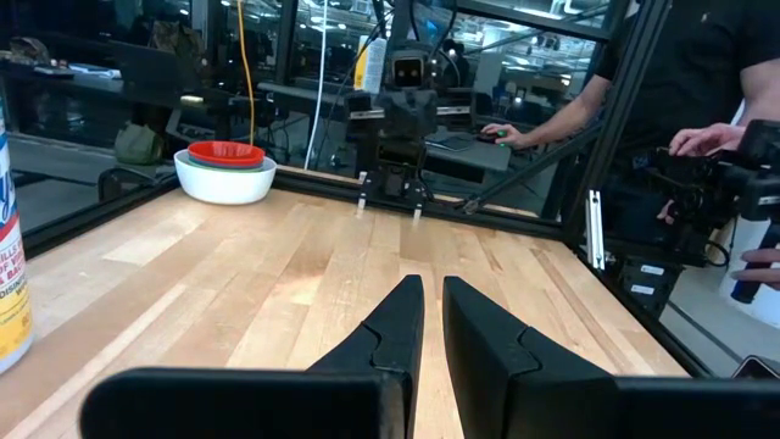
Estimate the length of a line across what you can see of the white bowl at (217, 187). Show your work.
True span ≈ 14.2 cm
Edge pixels: (178, 175), (271, 183)
Span in the image = √((271 − 178)² + (183 − 175)²) = 93 px
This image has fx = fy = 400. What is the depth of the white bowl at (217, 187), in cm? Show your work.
Distance from the camera = focal length × true span ÷ span in the image = 400 × 14.2 ÷ 93 = 61.1 cm
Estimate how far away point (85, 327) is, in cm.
32.6
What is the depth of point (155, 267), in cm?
42.9
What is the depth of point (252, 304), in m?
0.40
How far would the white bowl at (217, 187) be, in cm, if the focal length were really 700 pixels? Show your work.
Distance from the camera = focal length × true span ÷ span in the image = 700 × 14.2 ÷ 93 = 106.9 cm
